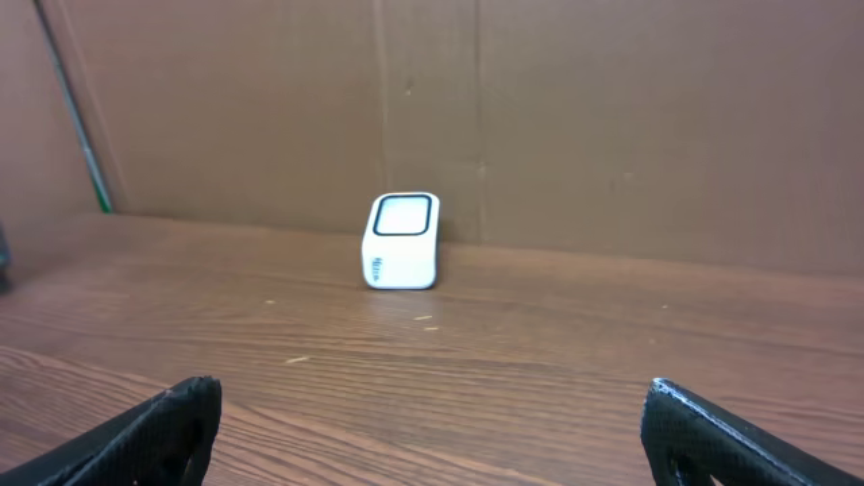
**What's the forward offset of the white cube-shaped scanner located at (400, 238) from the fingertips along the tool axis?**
Around 42 centimeters

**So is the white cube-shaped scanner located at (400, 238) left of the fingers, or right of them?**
Left

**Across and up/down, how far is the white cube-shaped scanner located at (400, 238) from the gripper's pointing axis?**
4 centimeters to the left, 15 centimeters down

